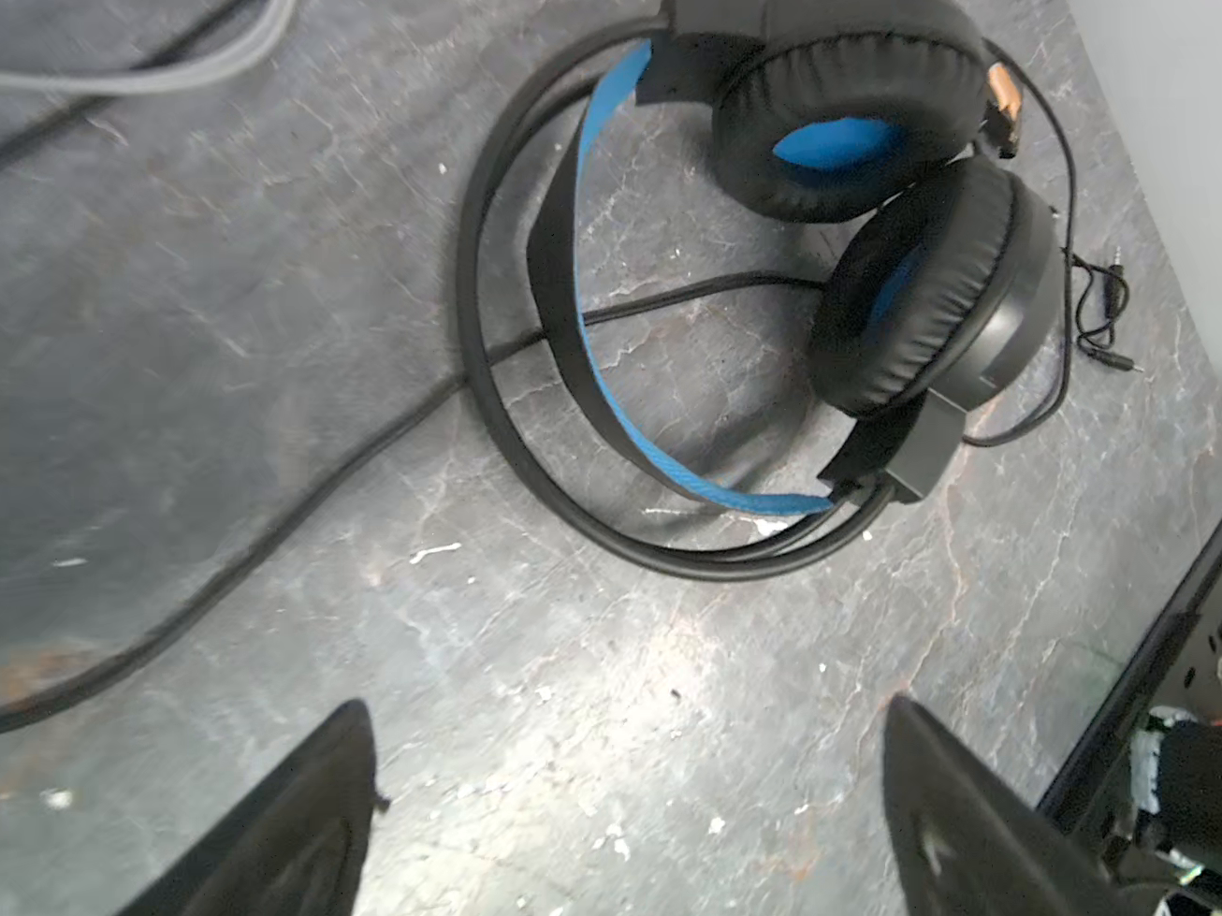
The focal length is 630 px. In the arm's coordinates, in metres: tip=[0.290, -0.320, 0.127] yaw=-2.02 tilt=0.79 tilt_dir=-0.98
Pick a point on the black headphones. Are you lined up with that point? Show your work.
Black headphones: at (840, 72)
Going straight down, the gripper lands at: (452, 610)
Offset right in the picture ≈ 0.098 m
Offset up in the picture ≈ 0.158 m
Picture right, in the arm's axes = (cos(yaw), sin(yaw)) = (cos(-2.02), sin(-2.02)) = (-0.434, -0.901)
Picture up, in the arm's axes = (-sin(yaw), cos(yaw)) = (0.901, -0.434)
Move = offset right * picture right + offset up * picture up = 0.098 * (-0.434, -0.901) + 0.158 * (0.901, -0.434) = (0.100, -0.157) m
Target = tip + move = (0.290, -0.320) + (0.100, -0.157) = (0.390, -0.477) m
Length of the move = sqrt(0.100^2 + (-0.157)^2) = 0.186 m
Lined up (within 0.02 m)? 0.186 >= 0.02, so no
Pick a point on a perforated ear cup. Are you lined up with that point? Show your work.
Perforated ear cup: at (909, 279)
Going straight down, the gripper lands at: (452, 610)
Offset right in the picture ≈ 0.137 m
Offset up in the picture ≈ 0.102 m
Picture right, in the arm's axes = (cos(yaw), sin(yaw)) = (cos(-2.02), sin(-2.02)) = (-0.434, -0.901)
Picture up, in the arm's axes = (-sin(yaw), cos(yaw)) = (0.901, -0.434)
Move = offset right * picture right + offset up * picture up = 0.137 * (-0.434, -0.901) + 0.102 * (0.901, -0.434) = (0.032, -0.168) m
Target = tip + move = (0.290, -0.320) + (0.032, -0.168) = (0.322, -0.488) m
Length of the move = sqrt(0.032^2 + (-0.168)^2) = 0.171 m
Lined up (within 0.02 m)? 0.171 >= 0.02, so no
